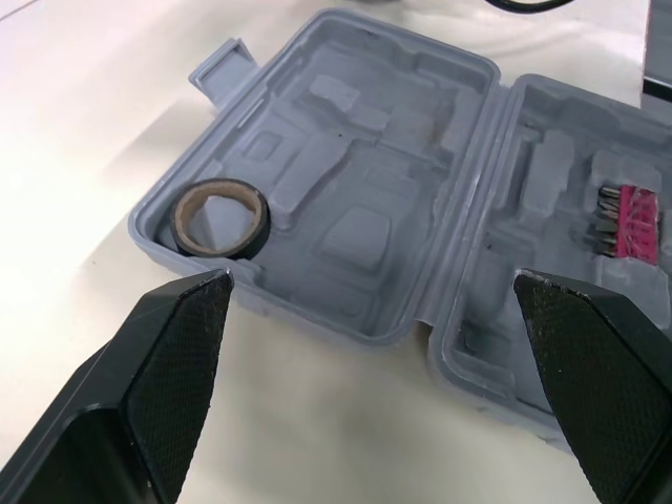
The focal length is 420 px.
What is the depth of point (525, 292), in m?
0.098
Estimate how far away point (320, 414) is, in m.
0.147
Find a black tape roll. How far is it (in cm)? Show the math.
Pixel: (194, 194)
Edges: (169, 218), (269, 218)
Size in the image = 269 − 169 = 100 px
Actual size ≈ 4.2 cm
Depth = focal length × actual size / size in the image = 420 × 4.2 / 100 = 17.6 cm
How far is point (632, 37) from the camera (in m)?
0.318
